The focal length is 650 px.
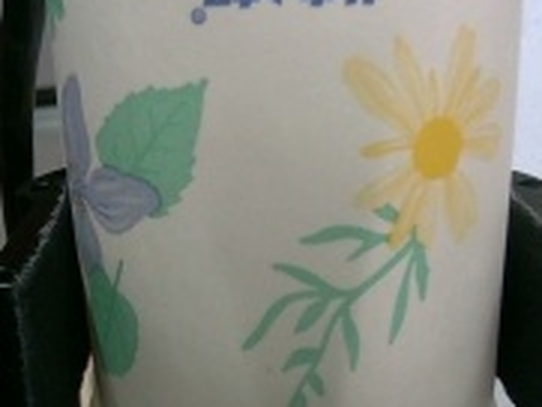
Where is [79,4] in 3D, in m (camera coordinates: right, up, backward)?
(-0.022, 0.022, -0.074)

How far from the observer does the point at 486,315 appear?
8.7 cm

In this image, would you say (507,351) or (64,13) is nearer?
(64,13)

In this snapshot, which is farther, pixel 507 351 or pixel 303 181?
pixel 507 351

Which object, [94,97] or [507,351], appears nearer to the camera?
[94,97]

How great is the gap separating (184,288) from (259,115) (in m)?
0.02

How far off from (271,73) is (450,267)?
0.108 ft

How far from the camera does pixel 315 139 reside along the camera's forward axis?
7.2 cm

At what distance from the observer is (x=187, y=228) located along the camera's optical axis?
7.5cm

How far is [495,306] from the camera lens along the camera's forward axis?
90mm

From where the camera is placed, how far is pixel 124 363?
8.4cm

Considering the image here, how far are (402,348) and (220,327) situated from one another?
22 millimetres

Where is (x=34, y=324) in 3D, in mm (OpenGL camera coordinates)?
(-29, -15, -77)

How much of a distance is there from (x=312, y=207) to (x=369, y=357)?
0.02m

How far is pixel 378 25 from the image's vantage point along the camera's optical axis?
70 millimetres

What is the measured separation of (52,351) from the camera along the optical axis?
0.267 ft

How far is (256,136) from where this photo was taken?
7.2cm

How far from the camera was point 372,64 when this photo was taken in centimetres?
7.1

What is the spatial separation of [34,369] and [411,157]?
51 mm

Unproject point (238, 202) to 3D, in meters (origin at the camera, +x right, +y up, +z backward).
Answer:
(-0.004, 0.000, -0.074)
